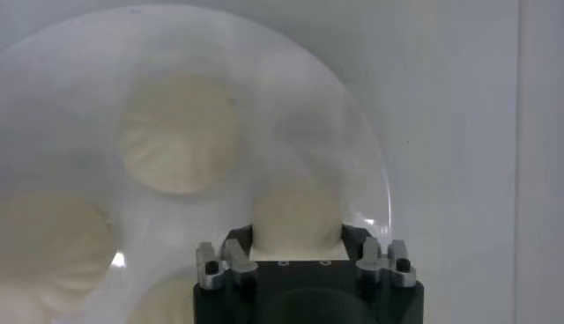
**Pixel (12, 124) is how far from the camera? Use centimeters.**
17.1 cm.

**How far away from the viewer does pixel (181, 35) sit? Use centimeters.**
19.1 cm.

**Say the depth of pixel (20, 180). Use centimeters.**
18.0 cm.

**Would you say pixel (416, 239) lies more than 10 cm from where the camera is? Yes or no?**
Yes.

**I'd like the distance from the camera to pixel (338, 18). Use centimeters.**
24.9 cm.

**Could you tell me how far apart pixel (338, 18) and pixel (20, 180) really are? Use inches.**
10.3 in.

